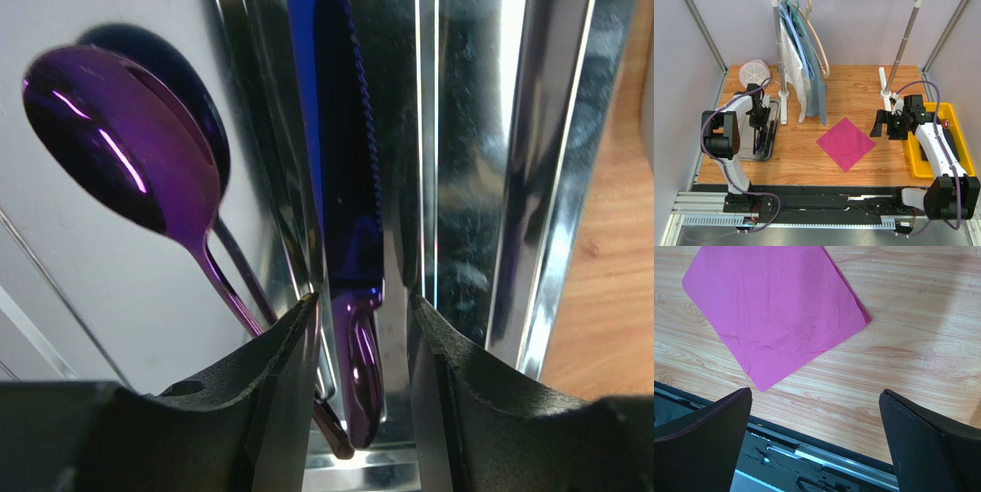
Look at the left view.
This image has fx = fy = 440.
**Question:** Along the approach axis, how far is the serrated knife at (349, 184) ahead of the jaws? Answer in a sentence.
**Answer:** The gripper's remaining advance to be level with the serrated knife at (349, 184) is 18 millimeters.

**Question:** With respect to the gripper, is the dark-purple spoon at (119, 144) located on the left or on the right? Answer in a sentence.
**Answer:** To grasp the dark-purple spoon at (119, 144), the jaws have to slide left.

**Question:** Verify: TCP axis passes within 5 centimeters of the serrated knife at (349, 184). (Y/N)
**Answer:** Y

